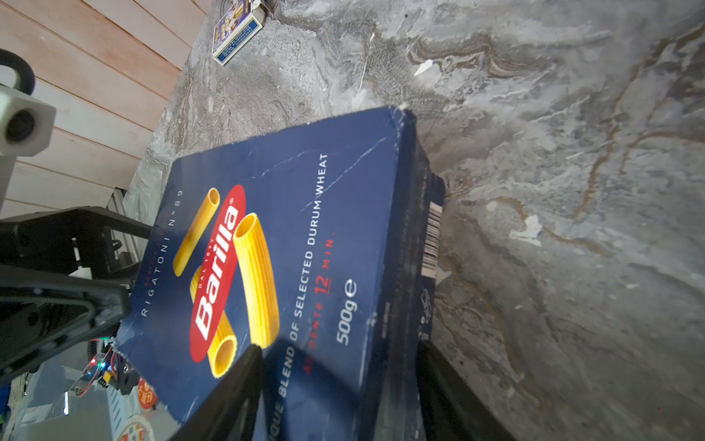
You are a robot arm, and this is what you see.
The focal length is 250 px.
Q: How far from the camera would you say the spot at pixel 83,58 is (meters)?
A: 0.430 meters
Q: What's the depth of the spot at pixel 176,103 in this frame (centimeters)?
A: 43.7 centimeters
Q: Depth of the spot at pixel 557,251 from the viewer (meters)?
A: 0.109 meters
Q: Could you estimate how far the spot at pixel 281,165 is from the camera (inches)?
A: 4.7 inches
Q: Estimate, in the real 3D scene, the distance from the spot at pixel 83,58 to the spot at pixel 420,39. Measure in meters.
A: 0.580 meters
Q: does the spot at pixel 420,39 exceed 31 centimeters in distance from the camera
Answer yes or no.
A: no
